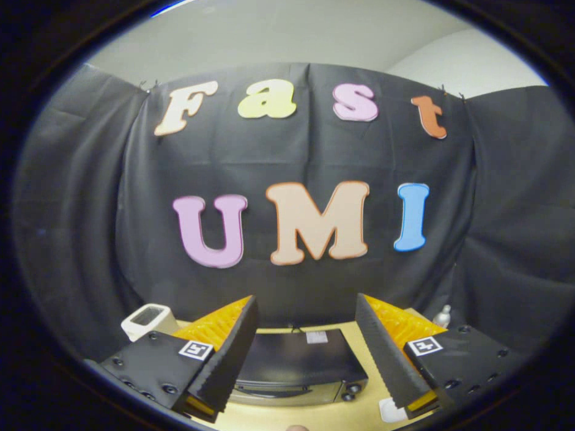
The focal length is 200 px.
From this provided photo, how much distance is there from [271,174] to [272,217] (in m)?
0.17

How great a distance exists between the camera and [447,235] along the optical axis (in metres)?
0.69

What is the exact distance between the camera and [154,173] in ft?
2.31

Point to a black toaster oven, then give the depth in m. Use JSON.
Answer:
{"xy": [299, 361], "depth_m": 0.311}

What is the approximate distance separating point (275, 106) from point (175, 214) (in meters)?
0.62

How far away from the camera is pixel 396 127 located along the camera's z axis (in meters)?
0.68

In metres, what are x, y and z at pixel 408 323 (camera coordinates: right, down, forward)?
(0.066, 0.070, 0.082)

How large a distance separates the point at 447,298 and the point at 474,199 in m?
0.64

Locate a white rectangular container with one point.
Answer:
(146,320)

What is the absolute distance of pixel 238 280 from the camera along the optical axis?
696 mm

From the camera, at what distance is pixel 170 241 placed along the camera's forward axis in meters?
0.70

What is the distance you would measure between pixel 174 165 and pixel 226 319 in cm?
79.1

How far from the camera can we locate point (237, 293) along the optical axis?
27.56 inches

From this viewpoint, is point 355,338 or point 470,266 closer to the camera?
point 355,338

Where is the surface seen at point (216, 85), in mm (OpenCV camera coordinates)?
(-357, -695, 705)

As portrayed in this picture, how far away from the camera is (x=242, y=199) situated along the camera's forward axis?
674 mm

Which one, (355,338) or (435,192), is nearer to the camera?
(355,338)

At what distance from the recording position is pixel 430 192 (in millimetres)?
691

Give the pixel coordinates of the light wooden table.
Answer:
(366,354)

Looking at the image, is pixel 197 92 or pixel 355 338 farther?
pixel 197 92
